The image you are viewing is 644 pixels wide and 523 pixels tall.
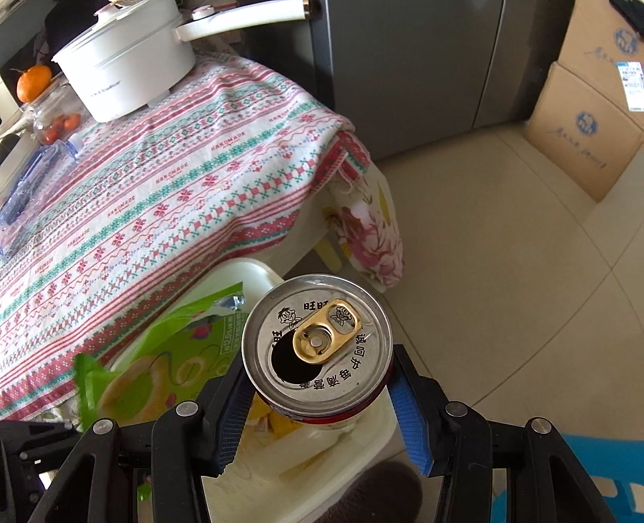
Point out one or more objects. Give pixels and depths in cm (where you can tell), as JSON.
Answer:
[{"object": "red drink can", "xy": [317, 341], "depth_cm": 7.9}, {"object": "white pot", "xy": [129, 60], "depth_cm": 28.9}, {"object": "green wrapper", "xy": [168, 358]}]

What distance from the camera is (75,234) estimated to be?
27.2 cm

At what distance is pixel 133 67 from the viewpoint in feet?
0.991

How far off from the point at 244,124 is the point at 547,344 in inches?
25.75

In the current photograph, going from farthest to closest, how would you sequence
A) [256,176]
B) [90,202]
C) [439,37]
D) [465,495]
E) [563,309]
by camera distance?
[563,309] > [439,37] > [90,202] > [256,176] > [465,495]

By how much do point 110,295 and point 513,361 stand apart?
62.1 centimetres

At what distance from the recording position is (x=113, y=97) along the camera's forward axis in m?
0.324

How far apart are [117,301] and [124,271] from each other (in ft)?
0.096

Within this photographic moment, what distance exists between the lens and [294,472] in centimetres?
37.0

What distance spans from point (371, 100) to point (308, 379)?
21.27 inches

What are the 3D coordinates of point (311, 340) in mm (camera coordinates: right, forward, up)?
(-3, 79, -19)

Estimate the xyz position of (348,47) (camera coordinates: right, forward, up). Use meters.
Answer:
(0.040, 0.376, 0.350)

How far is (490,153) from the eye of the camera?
2.333 ft

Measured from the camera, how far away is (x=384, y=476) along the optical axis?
1.217 feet

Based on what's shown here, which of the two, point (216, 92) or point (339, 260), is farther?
point (339, 260)

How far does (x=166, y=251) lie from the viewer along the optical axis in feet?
0.759

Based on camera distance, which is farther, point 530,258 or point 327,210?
point 530,258

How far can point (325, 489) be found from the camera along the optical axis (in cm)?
19.8
